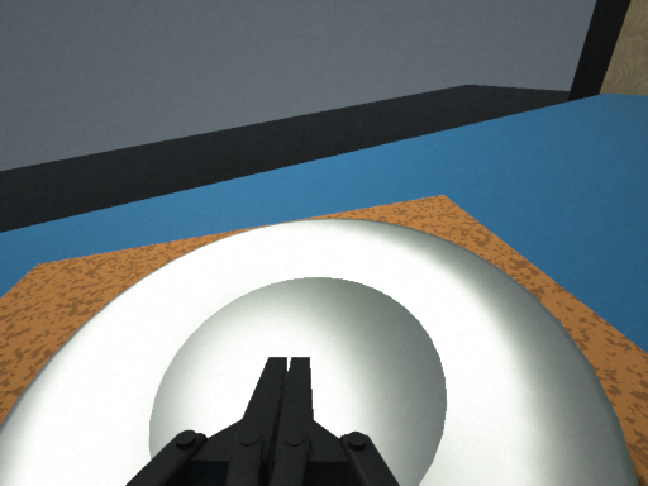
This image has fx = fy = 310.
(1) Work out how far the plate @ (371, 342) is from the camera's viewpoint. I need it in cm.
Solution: 15.8 cm
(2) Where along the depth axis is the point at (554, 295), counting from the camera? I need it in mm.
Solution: 177 mm
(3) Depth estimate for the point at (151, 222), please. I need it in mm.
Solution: 322 mm
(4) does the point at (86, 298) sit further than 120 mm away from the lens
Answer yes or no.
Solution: Yes
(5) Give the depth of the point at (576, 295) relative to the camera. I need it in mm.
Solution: 177 mm
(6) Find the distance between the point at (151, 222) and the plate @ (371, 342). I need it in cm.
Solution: 27.3 cm
